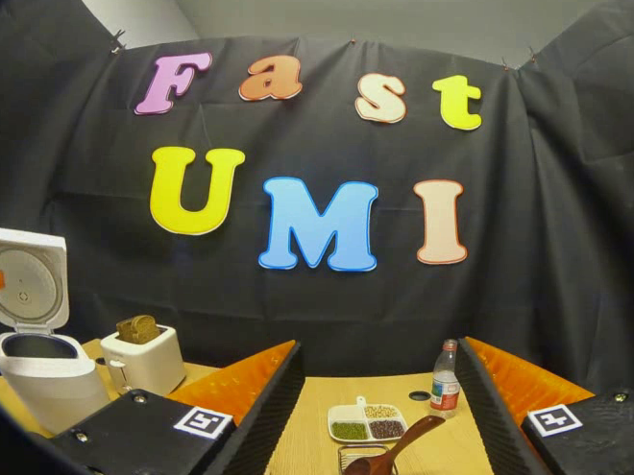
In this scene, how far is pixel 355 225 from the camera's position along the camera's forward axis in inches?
35.89

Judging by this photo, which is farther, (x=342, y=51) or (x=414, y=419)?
(x=342, y=51)

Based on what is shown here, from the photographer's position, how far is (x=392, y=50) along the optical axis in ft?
3.324

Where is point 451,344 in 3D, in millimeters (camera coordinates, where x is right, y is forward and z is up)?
(249, 528, -243)

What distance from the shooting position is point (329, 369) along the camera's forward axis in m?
0.864

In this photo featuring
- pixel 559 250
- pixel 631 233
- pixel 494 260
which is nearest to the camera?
pixel 631 233

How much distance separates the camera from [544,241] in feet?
2.458

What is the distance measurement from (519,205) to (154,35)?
9.500 ft

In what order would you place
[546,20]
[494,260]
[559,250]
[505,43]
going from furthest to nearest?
[505,43] → [546,20] → [494,260] → [559,250]

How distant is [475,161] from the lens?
93.3 centimetres

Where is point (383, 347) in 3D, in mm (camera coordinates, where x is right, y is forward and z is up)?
(187, 866, -384)

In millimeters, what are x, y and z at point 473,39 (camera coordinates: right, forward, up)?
(1189, 1784, 1846)

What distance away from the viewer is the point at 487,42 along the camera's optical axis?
1.757m

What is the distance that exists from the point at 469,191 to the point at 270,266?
69.2 cm

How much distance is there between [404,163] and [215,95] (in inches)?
28.76

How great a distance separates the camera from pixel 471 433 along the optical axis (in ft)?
1.395

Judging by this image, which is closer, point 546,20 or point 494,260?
point 494,260

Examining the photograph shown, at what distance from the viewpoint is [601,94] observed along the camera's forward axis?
1.727ft

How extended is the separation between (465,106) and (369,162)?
48.7 cm

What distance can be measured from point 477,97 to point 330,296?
1014mm

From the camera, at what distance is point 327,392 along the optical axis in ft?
2.247

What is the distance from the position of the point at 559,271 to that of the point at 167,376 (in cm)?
107.2

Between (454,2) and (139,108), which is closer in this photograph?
(139,108)
